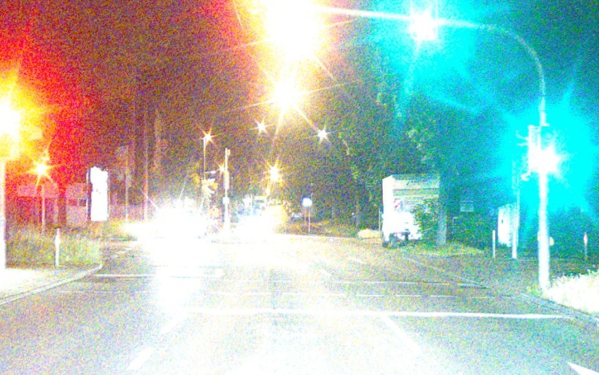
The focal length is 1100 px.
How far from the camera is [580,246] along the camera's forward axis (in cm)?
4108

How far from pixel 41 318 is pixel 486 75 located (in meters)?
27.0

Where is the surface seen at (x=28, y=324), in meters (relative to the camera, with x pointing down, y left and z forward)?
(1.75, 3.63, 14.71)

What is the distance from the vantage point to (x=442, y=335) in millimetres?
13818

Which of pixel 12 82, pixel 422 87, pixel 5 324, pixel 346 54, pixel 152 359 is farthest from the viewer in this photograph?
pixel 346 54

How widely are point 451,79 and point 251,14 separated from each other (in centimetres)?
1741

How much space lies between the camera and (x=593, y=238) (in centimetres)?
4070

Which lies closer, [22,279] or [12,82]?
[22,279]

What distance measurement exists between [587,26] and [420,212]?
915 cm

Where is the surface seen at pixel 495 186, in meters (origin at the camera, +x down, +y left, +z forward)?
(-0.08, -13.64, 76.40)

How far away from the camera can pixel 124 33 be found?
91.6 ft

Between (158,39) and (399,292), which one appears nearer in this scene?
(399,292)

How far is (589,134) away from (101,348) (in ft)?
205

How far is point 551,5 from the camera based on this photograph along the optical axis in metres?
41.0

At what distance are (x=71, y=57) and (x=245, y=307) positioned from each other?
1427 cm

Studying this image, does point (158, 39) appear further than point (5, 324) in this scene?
Yes

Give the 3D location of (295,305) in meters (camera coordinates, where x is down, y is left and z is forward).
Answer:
(1.83, 0.07, 17.77)

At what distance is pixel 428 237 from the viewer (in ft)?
140

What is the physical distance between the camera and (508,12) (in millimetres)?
38548

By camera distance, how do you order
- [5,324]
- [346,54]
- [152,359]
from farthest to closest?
[346,54], [5,324], [152,359]

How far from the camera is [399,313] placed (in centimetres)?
1689

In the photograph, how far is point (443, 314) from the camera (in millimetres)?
16789

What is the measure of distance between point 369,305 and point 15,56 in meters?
15.1
